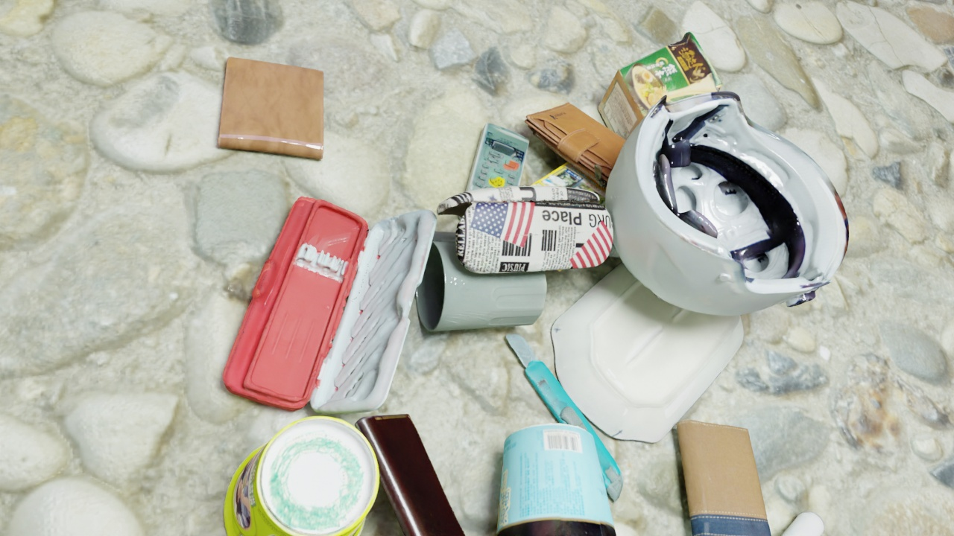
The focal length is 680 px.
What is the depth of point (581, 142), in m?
0.761
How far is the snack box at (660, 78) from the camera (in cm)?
83.5
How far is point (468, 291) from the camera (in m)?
0.618
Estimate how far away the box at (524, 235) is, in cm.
62.8
